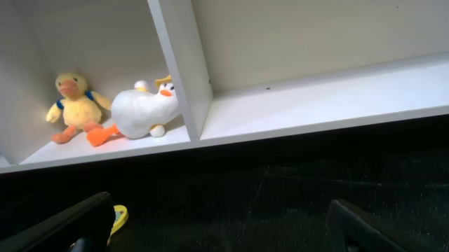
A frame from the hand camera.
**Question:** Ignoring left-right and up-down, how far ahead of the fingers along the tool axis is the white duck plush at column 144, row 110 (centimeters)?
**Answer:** Approximately 23.0 centimeters.

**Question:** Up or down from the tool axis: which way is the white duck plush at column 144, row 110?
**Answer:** Down.

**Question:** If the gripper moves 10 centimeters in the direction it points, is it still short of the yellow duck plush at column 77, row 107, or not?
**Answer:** Yep.

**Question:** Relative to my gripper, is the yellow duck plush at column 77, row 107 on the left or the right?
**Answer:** Left.

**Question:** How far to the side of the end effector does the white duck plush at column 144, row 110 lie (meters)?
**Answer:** 0.120 meters left.

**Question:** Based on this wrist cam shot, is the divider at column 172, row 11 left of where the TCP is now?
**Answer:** Yep.

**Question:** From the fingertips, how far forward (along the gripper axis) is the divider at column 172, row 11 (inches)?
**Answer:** Approximately 9.6 inches.

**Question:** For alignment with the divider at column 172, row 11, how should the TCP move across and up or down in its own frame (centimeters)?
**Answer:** 6.8 centimeters left / 6.7 centimeters up.

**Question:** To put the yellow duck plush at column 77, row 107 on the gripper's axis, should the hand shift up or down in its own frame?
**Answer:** Down.

